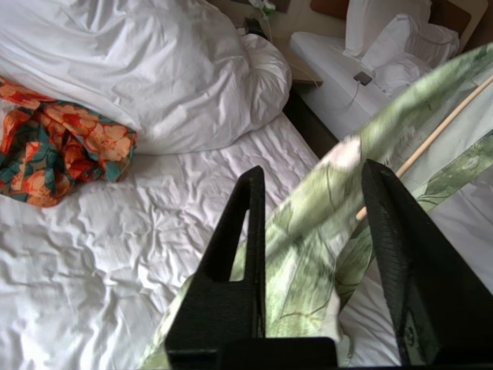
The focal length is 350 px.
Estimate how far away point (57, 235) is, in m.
0.636
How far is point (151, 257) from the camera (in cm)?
67.1
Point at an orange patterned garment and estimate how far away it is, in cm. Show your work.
Pixel: (67, 147)
Edge pixels: (9, 196), (41, 94)
Span in the image = √((41 − 9)² + (196 − 94)²) = 107 px
Actual span ≈ 21.5 cm
Depth = focal length × actual span ÷ span in the image = 350 × 21.5 ÷ 107 = 70.3 cm
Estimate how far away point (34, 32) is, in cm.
68.9
